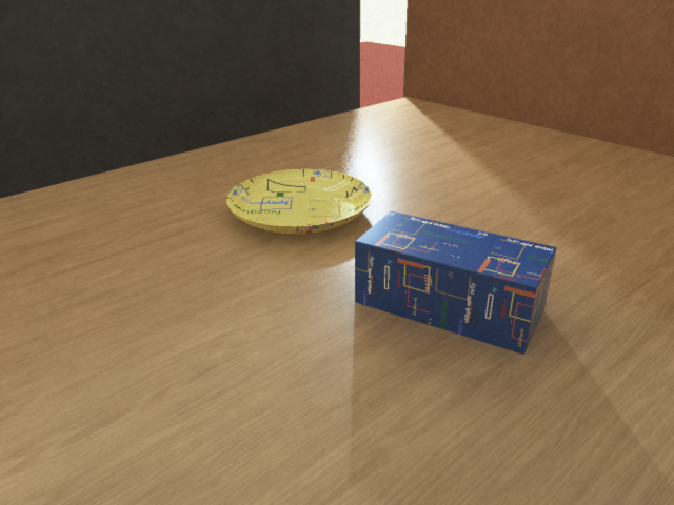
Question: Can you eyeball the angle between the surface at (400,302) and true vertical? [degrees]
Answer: 0

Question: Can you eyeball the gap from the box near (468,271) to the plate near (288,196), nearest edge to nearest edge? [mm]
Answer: 88

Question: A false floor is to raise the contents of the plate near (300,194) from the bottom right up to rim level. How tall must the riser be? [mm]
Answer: 21

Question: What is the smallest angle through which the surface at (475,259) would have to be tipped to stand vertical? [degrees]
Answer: 90

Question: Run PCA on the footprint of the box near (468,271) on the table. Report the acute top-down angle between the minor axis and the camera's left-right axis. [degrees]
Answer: 59

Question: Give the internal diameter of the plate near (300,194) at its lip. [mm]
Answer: 185

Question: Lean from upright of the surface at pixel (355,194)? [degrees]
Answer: 53

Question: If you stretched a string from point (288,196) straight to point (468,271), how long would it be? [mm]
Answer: 368

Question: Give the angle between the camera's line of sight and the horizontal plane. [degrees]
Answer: 29

